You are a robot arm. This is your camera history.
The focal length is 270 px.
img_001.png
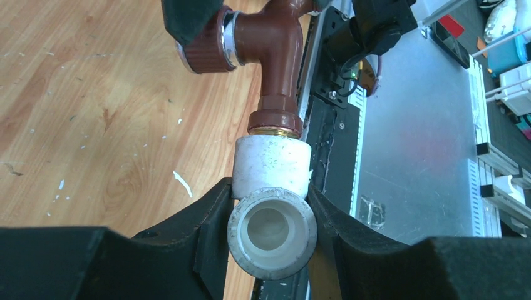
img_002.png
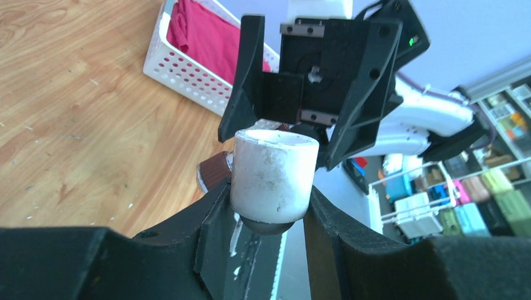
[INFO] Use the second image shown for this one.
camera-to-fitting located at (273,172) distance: 9.6 centimetres
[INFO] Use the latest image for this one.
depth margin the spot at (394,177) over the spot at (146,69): 331.4 centimetres
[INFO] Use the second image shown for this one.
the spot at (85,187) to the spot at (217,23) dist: 38.3 centimetres
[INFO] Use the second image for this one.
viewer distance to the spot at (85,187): 30.5 centimetres
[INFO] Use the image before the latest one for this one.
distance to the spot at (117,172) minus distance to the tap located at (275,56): 12.9 centimetres
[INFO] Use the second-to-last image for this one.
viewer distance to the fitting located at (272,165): 11.4 centimetres
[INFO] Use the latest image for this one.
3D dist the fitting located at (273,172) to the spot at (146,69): 40.6 centimetres
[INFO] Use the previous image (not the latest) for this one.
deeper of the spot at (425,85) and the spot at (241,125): The spot at (425,85)
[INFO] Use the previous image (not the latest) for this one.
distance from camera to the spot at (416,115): 55.6 centimetres
